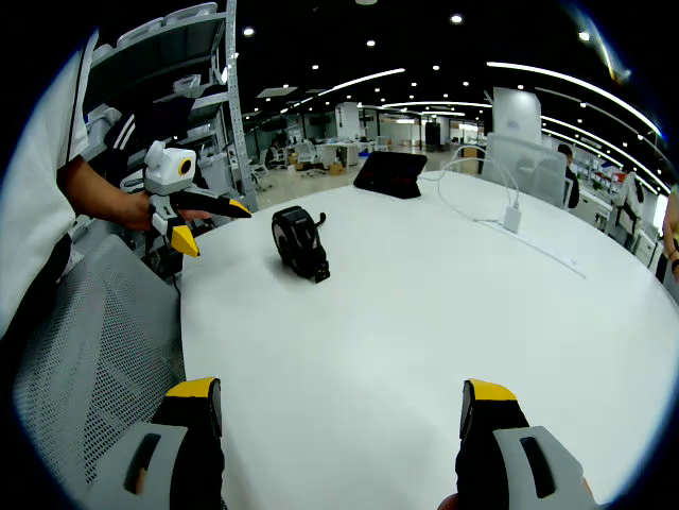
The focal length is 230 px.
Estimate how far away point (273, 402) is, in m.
0.159
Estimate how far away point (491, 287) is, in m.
0.245
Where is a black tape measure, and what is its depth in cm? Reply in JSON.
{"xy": [293, 227], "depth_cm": 27.6}
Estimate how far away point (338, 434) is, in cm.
13.5
